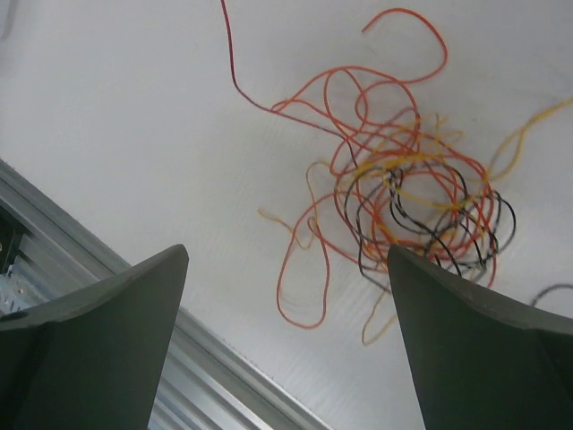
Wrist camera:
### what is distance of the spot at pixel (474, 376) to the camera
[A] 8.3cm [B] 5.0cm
A

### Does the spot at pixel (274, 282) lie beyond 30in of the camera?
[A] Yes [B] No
B

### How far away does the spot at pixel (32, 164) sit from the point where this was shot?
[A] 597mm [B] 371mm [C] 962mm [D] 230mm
B

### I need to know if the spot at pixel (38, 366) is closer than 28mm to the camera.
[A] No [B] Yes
A

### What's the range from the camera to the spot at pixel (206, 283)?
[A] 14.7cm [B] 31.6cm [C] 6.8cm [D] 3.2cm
B

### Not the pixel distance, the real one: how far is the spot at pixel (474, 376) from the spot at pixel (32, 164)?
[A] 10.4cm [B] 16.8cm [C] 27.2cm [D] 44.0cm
D

